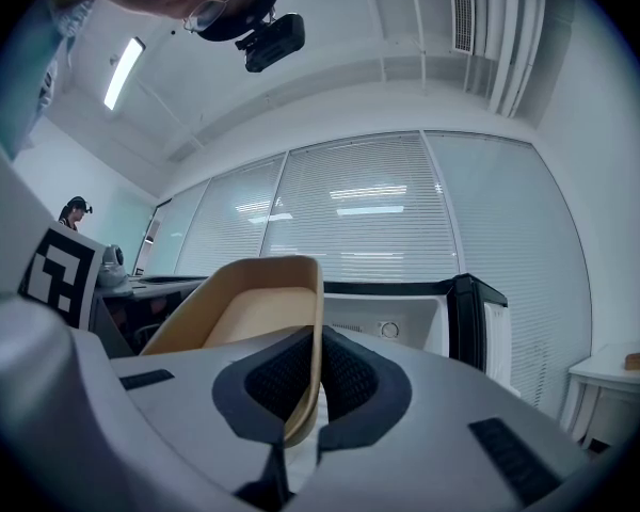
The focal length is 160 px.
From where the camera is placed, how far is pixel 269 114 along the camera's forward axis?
1756 millimetres

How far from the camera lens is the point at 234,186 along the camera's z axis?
138.5 cm

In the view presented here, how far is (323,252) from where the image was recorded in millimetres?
875

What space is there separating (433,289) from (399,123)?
4.670ft

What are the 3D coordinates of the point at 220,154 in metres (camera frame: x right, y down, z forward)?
(-1.414, -1.440, 1.821)

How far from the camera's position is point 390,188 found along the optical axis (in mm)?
861

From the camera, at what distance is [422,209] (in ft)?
2.499

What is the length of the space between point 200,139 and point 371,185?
10.548ft

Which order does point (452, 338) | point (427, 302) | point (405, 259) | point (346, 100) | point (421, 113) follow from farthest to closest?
point (346, 100) > point (421, 113) > point (405, 259) > point (427, 302) > point (452, 338)

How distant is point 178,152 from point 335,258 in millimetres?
4027

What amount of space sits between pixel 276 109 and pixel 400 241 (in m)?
2.480

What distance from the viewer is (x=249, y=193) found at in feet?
4.139

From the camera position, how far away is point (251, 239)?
1.074 m

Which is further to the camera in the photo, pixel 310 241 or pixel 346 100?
pixel 346 100

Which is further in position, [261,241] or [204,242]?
[204,242]

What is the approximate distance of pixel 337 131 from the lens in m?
1.163

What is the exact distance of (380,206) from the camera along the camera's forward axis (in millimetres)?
849

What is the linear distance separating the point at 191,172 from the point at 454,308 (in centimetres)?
328.5

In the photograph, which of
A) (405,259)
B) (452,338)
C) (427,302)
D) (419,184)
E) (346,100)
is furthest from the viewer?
(346,100)

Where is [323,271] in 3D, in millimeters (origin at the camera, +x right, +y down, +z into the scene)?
(20, 81, 841)

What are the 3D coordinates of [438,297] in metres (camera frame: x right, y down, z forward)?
(0.192, 0.068, 0.225)

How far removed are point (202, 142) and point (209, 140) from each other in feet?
0.591

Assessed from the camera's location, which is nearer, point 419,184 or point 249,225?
point 419,184
